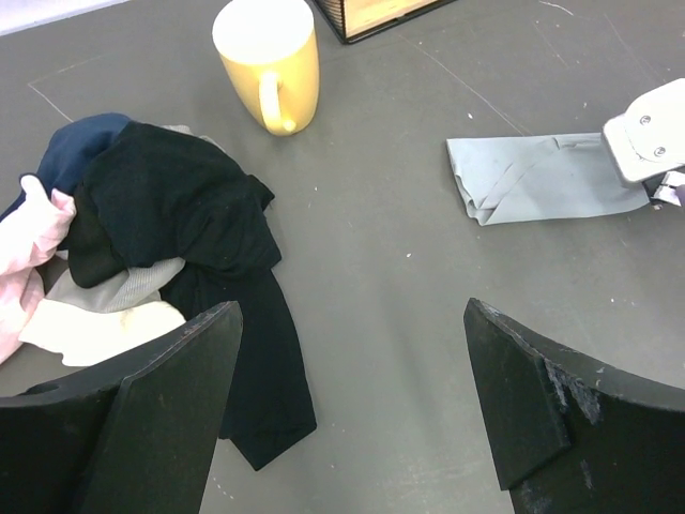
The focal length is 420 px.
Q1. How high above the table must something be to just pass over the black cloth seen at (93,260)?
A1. 2.6 in

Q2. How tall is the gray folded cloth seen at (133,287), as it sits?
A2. 1.8 in

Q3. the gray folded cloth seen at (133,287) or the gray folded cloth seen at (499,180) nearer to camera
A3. The gray folded cloth seen at (133,287)

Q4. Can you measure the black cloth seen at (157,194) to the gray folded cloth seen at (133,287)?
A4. 3.0 in

